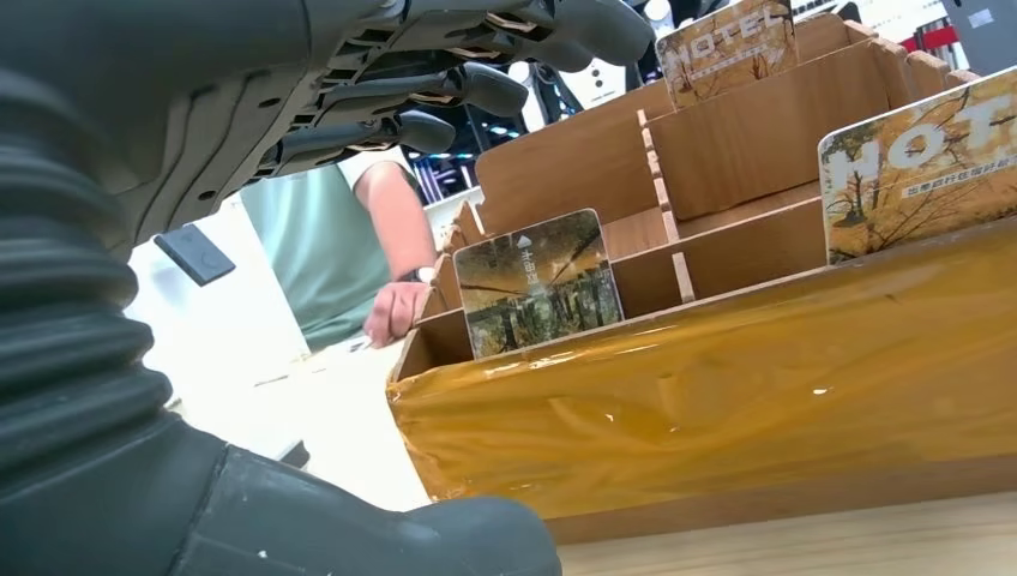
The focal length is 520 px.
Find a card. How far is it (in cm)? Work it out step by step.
Pixel: (539, 293)
Edges: (463, 303), (609, 264)
Size in the image = sqrt((609 - 463)^2 + (303 - 264)^2) = 151 px
True size ≈ 5.3 cm
Depth = focal length * true size / size in the image = 520 * 5.3 / 151 = 18.3 cm
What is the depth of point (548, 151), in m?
0.282
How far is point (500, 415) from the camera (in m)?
0.159
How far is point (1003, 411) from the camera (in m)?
0.125
